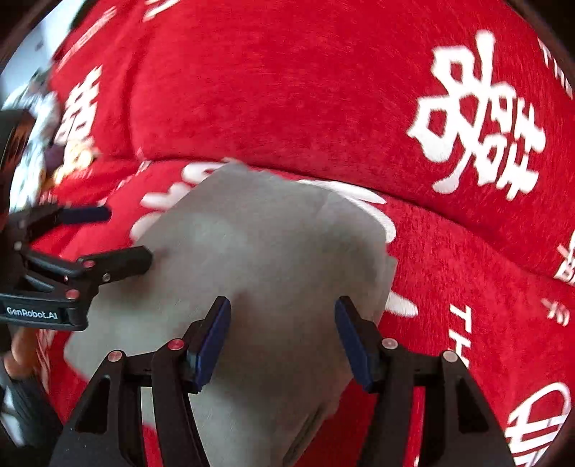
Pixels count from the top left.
> Please report the distance between the lens and the surface at (321, 248). In centimetres, please. A rough figure will do.
17 centimetres.
> Distance from camera to the surface at (378, 214) minus distance to the surface at (105, 262): what is it? In centimetres, please. A rough figure will do.
15 centimetres.
> For the surface at (157, 112) and the surface at (322, 233), which is farther from the camera?
The surface at (157, 112).
> Say which is nearer to the lens: the surface at (276, 213) or the surface at (425, 205).
The surface at (276, 213).
> Estimate the distance that separates the surface at (378, 214) and the surface at (322, 233). In centimetres, please. A rough figure will do.
11 centimetres.
> How long would a straight line from the surface at (105, 262) to the surface at (321, 248) be? In centimetres, please. A rough figure will do.
15 centimetres.
